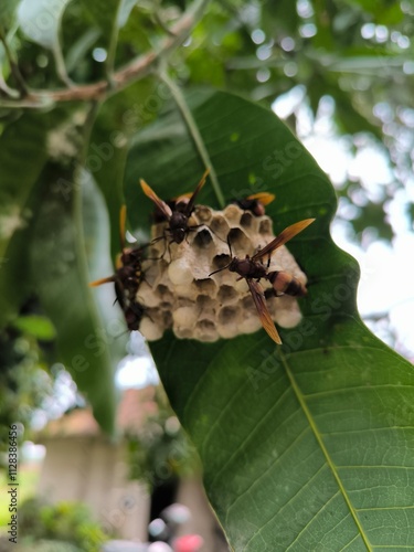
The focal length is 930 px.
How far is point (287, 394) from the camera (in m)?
0.227
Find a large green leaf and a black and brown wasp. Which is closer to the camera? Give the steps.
Large green leaf: pixel (71, 290), depth ~ 34.8 cm
Black and brown wasp: pixel (272, 276), depth ~ 21.9 cm
Depths: 21.9 < 34.8
Closer to the camera: black and brown wasp
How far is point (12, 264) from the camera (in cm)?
34.4
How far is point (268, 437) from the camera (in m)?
0.225
